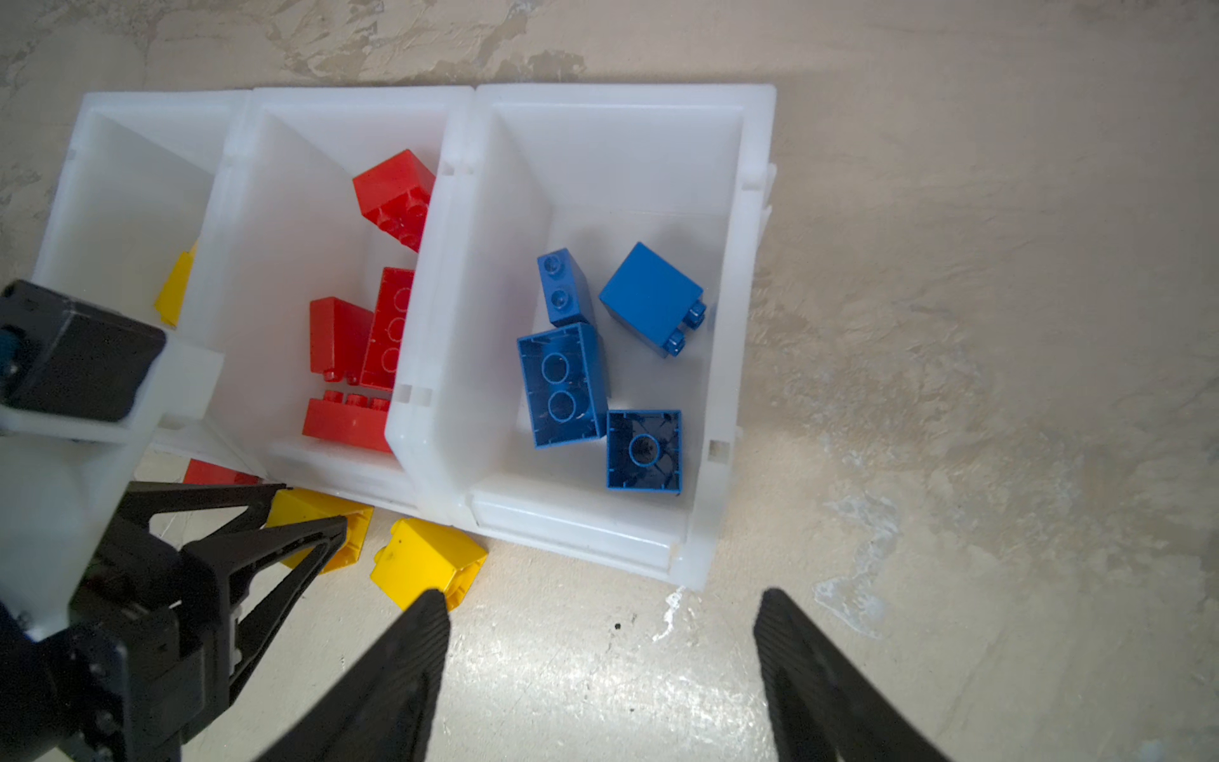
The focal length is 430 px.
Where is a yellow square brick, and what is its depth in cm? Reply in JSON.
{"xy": [429, 557], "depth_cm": 20.9}
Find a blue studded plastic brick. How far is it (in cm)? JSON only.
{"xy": [560, 355], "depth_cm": 19.0}
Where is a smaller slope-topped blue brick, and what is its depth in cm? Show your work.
Position in the image: (654, 300)
Edges: (633, 331), (678, 271)
Apparent size = sqrt((678 - 633)^2 + (331 - 271)^2) = 75 px
True size: about 3.3 cm
Depth = focal length * true size / apparent size = 430 * 3.3 / 75 = 18.9 cm
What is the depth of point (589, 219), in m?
0.243
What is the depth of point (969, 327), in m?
0.200
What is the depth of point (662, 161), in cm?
19.1
